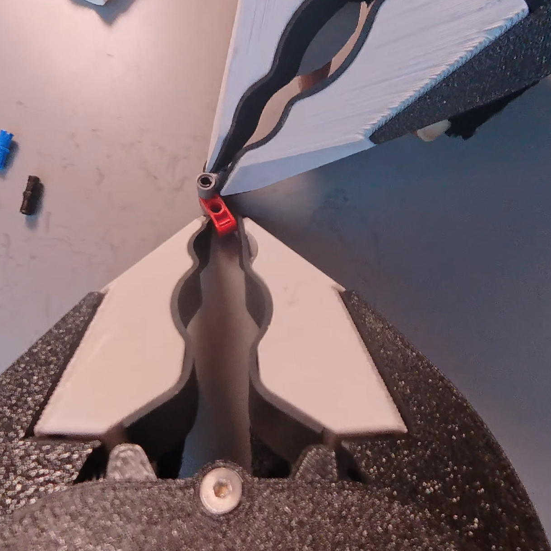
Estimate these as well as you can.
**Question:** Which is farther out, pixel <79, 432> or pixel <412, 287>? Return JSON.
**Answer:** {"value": "pixel <412, 287>"}

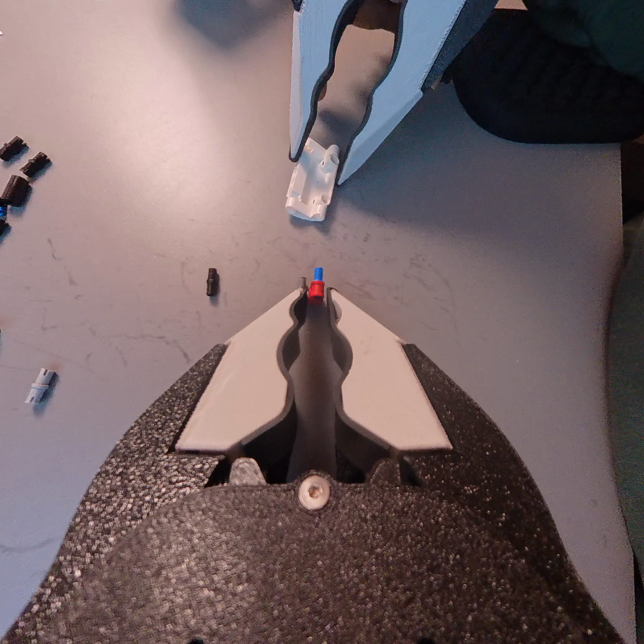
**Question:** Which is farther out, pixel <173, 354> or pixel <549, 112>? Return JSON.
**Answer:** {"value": "pixel <549, 112>"}

